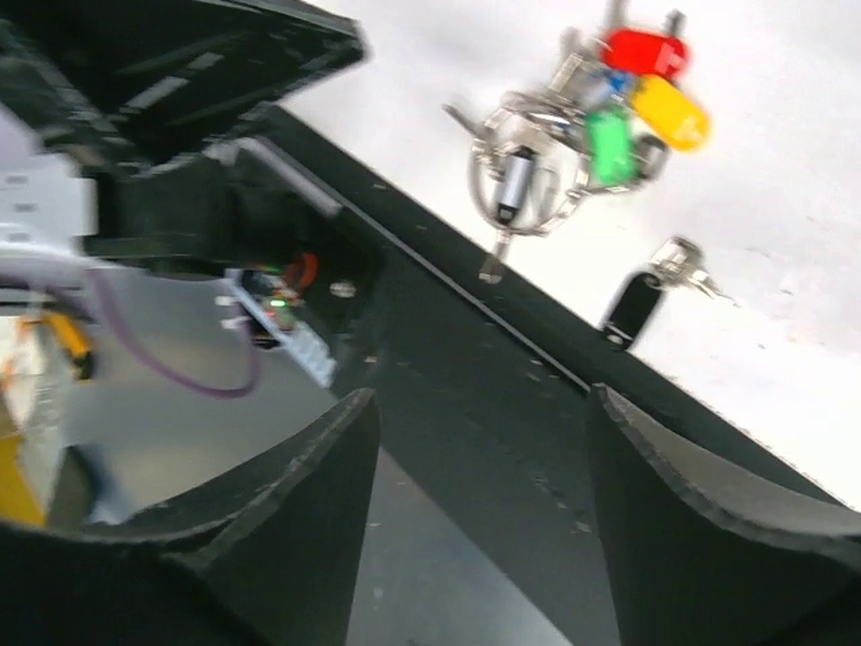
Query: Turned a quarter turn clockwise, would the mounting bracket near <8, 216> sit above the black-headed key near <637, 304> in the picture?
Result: yes
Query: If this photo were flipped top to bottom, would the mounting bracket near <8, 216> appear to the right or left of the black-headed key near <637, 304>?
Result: left
